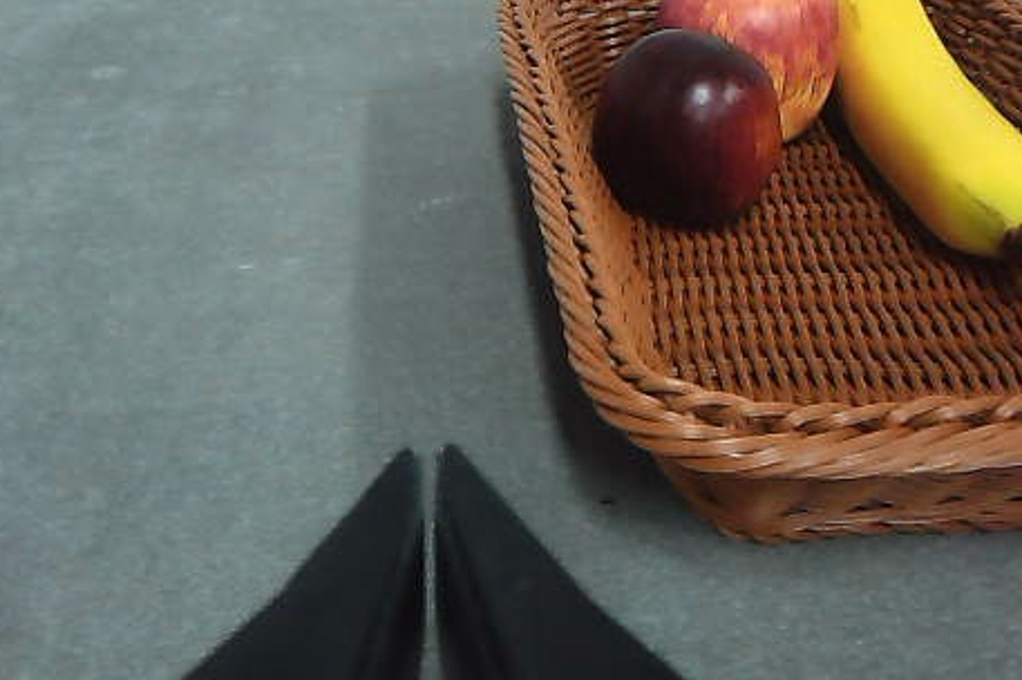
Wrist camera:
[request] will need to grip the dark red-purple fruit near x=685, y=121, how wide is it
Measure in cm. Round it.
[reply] I'd put it at 6 centimeters.
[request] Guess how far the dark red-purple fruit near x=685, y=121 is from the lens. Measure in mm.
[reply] 330 millimeters from the camera.
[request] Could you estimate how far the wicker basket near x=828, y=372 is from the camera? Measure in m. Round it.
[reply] 0.29 meters from the camera.
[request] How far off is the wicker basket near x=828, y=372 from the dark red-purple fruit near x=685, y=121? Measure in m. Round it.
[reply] That's roughly 0.09 meters.
